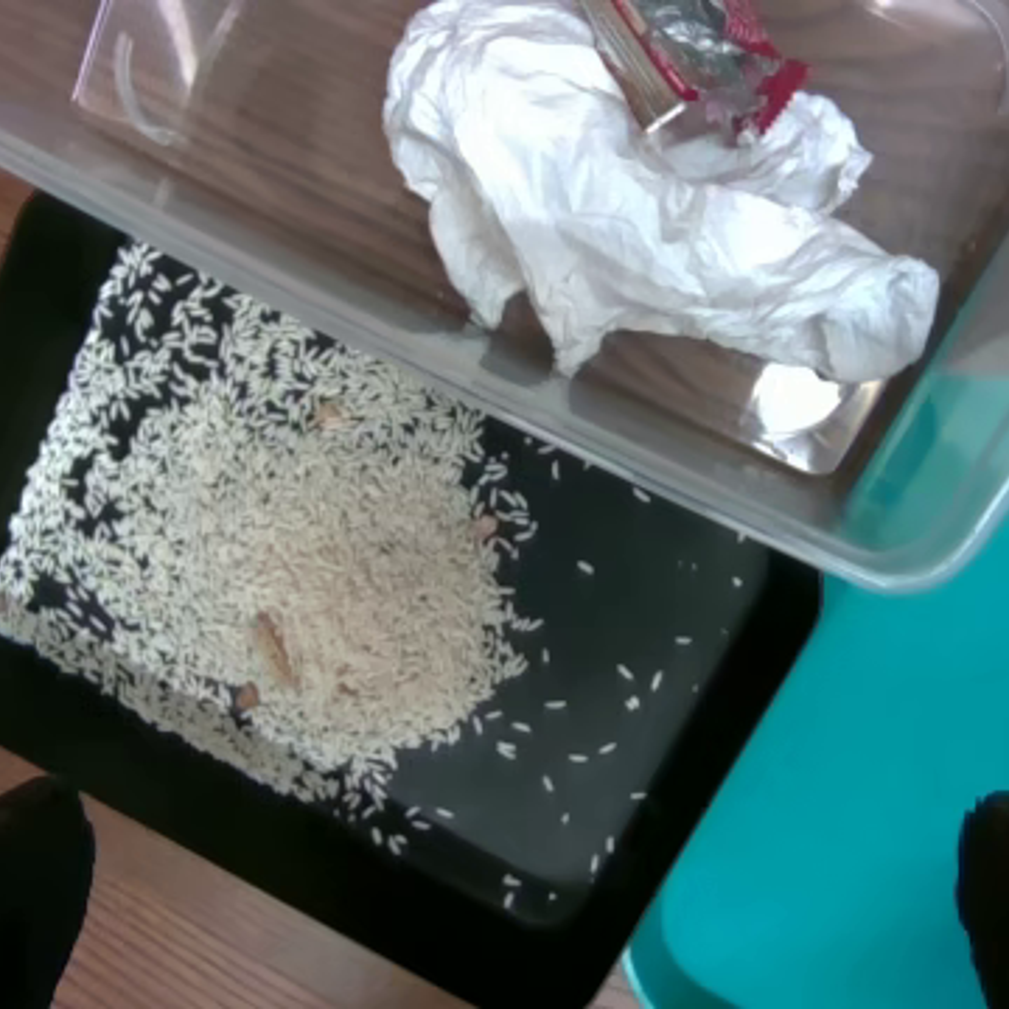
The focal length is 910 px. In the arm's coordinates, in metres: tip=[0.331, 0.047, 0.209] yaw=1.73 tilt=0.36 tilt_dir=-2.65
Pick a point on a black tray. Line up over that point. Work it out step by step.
Black tray: pixel (531, 954)
Going straight down, the gripper lands at: (607, 533)
Gap right in the picture ≈ -0.023 m
Gap up in the picture ≈ -0.150 m
Picture right, in the arm's axes = (cos(yaw), sin(yaw)) = (cos(1.73), sin(1.73)) = (-0.159, 0.987)
Picture up, in the arm's axes = (-sin(yaw), cos(yaw)) = (-0.987, -0.159)
Move = gap right × picture right + gap up × picture up = -0.023 × (-0.159, 0.987) + (-0.150) × (-0.987, -0.159) = (0.152, 0.001) m
Target = tip + move = (0.331, 0.047) + (0.152, 0.001) = (0.483, 0.048) m
Distance to move = √(0.152² + 0.001²) = 0.152 m
Lined up before moving (within 0.02 m)? 0.152 ≥ 0.02, so no
